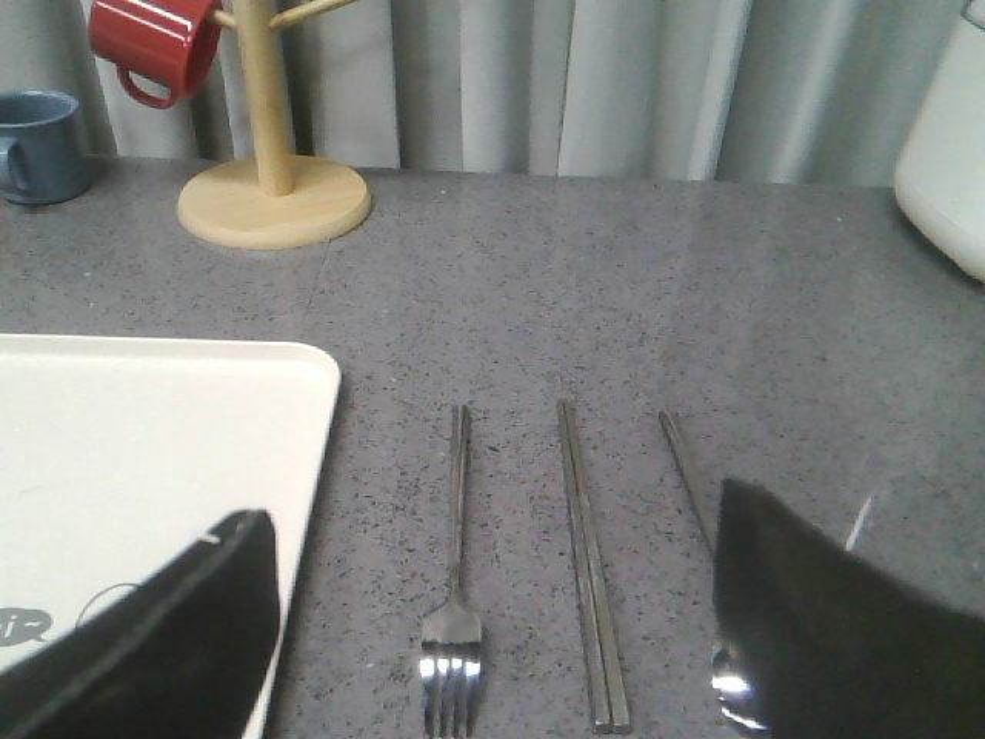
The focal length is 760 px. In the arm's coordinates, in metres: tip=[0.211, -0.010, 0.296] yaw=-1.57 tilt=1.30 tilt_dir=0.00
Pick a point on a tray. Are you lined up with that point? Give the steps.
Tray: pixel (134, 439)
Spot straight below the gripper: below the picture
Error right in the picture ≈ -0.187 m
Error up in the picture ≈ 0.217 m
Picture right, in the arm's axes = (cos(yaw), sin(yaw)) = (cos(-1.57), sin(-1.57)) = (0.001, -1.000)
Picture up, in the arm's axes = (-sin(yaw), cos(yaw)) = (1.000, 0.001)
Move = error right × picture right + error up × picture up = -0.187 × (0.001, -1.000) + 0.217 × (1.000, 0.001) = (0.217, 0.187) m
Goal = tip + move = (0.211, -0.010) + (0.217, 0.187) = (0.428, 0.177) m
Distance to move = √(0.217² + 0.187²) = 0.286 m
Lined up (within 0.02 m)? 0.286 ≥ 0.02, so no
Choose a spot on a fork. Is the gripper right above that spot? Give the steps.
Fork: pixel (450, 662)
Spot straight below the gripper: below the picture
Error right in the picture ≈ -0.019 m
Error up in the picture ≈ 0.095 m
Picture right, in the arm's axes = (cos(yaw), sin(yaw)) = (cos(-1.57), sin(-1.57)) = (0.001, -1.000)
Picture up, in the arm's axes = (-sin(yaw), cos(yaw)) = (1.000, 0.001)
Move = error right × picture right + error up × picture up = -0.019 × (0.001, -1.000) + 0.095 × (1.000, 0.001) = (0.095, 0.019) m
Goal = tip + move = (0.211, -0.010) + (0.095, 0.019) = (0.306, 0.009) m
Distance to move = √(0.095² + 0.019²) = 0.097 m
Lined up (within 0.02 m)? 0.097 ≥ 0.02, so no
